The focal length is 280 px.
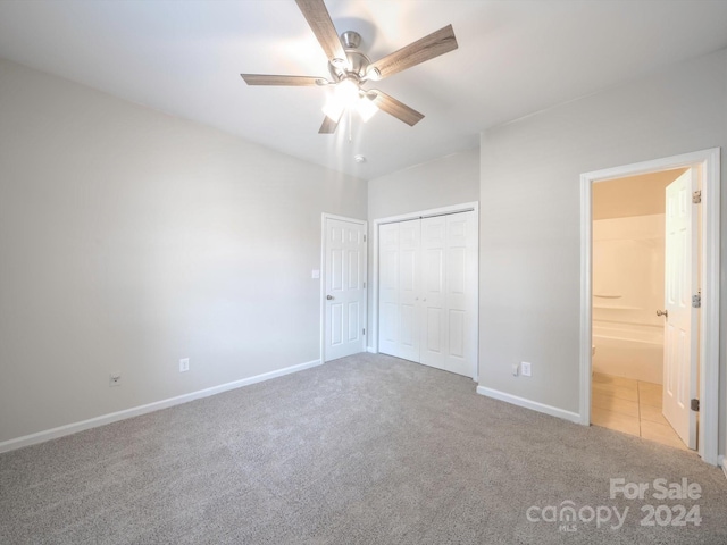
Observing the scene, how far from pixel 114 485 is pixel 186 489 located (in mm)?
448

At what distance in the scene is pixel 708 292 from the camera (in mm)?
1803

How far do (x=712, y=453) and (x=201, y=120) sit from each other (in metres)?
4.75

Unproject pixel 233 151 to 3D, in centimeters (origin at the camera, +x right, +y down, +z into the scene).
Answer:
(-140, -130, 296)

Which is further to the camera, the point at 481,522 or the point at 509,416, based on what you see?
the point at 509,416

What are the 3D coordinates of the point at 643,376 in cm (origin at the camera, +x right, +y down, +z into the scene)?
(322, 120, 317)

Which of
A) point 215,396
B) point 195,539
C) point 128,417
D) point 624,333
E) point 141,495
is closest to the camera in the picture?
point 195,539

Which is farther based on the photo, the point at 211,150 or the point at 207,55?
the point at 211,150

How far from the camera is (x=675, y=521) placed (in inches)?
54.1

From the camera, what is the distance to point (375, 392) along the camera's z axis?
9.41 feet

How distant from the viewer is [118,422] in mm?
2264

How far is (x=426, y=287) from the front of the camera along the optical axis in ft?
12.3

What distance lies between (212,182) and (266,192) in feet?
1.88

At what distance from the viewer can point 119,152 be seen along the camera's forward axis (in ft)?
7.61

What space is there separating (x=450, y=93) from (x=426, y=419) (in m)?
2.71

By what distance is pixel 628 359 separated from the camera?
3.25m

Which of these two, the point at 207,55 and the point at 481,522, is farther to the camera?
the point at 207,55

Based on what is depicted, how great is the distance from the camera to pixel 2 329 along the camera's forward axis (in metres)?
1.88

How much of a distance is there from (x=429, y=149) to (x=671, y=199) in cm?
221

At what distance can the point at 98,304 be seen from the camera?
222cm

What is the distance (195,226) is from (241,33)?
1715mm

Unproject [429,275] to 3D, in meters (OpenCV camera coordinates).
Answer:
(0.89, 0.04, 3.70)

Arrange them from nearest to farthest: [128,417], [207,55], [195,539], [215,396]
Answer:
1. [195,539]
2. [207,55]
3. [128,417]
4. [215,396]
